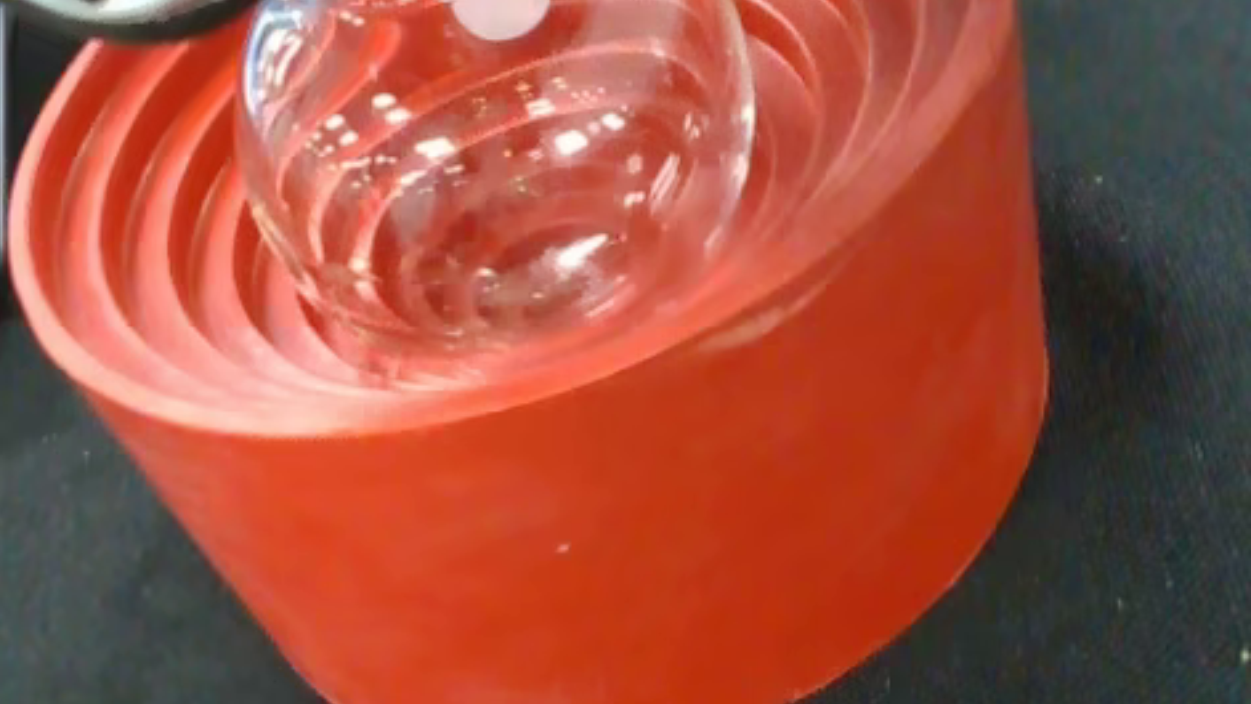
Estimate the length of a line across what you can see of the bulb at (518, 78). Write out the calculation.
Actual span ≈ 4.8 cm
Edges: (239, 148), (739, 23)
Span in the image = √((739 − 239)² + (148 − 23)²) = 515 px
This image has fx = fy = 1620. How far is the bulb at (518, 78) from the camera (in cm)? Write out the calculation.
Distance from the camera = focal length × actual span / span in the image = 1620 × 4.8 / 515 = 15.1 cm
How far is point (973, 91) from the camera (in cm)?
12.2
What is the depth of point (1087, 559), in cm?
15.0
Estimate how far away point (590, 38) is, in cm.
14.6
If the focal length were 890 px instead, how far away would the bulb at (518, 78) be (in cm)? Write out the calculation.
Distance from the camera = focal length × actual span / span in the image = 890 × 4.8 / 515 = 8.3 cm
